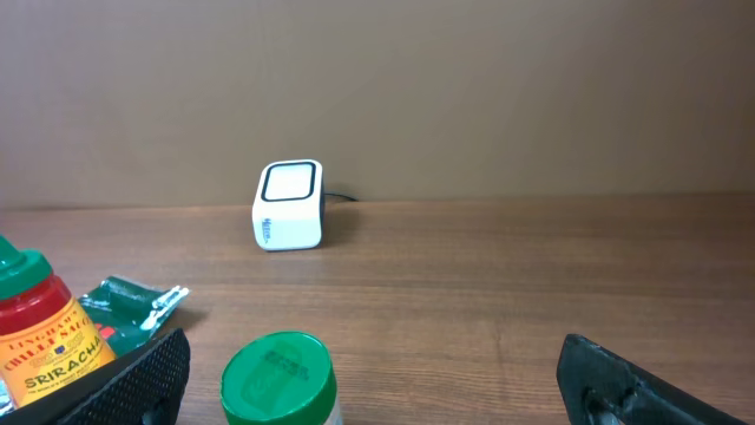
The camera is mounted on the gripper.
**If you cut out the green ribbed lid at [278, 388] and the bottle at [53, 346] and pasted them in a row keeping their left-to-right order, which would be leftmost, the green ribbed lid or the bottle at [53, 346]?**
The bottle

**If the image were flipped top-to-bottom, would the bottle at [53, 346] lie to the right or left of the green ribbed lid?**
Left

